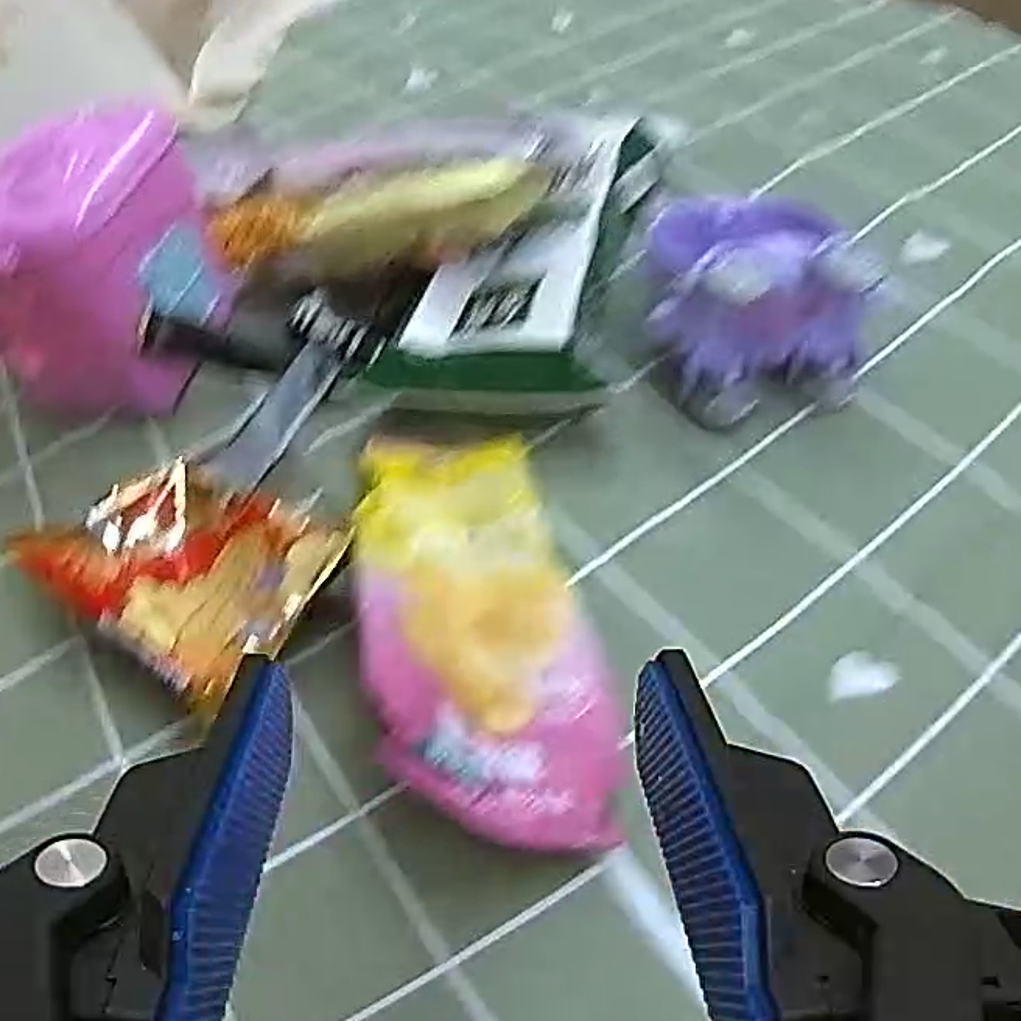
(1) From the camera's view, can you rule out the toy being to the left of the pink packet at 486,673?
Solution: Yes
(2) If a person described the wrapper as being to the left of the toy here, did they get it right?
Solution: Yes
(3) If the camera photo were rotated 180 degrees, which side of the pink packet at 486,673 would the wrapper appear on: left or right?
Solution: Right
